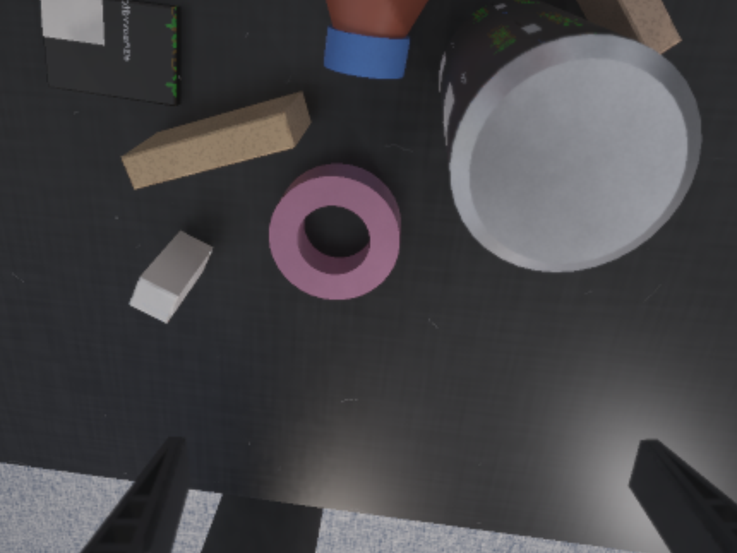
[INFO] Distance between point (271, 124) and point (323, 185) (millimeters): 41
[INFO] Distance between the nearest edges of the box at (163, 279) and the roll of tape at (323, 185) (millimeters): 33
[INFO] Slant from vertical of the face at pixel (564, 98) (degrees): 90
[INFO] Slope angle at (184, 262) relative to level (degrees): 90
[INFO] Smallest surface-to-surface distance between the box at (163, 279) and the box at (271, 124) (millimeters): 33
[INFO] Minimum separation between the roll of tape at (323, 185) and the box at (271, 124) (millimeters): 19
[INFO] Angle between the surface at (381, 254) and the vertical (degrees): 90
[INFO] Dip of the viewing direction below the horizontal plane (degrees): 65
